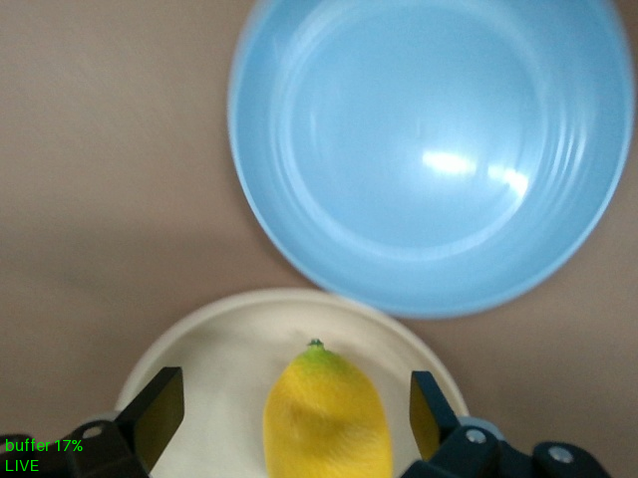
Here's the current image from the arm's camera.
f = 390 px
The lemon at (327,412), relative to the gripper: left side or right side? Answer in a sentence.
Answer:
For alignment with the lemon at (327,412), the direction of travel is right.
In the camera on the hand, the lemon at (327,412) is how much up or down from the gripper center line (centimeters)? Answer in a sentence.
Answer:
The vertical component of the lemon at (327,412)'s offset from the gripper axis, in the wrist image, is 1.7 centimetres down.
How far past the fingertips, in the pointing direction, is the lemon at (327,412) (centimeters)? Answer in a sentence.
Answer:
The forward offset of the lemon at (327,412) from the gripper's fingertips along the gripper's axis is 1.1 centimetres.
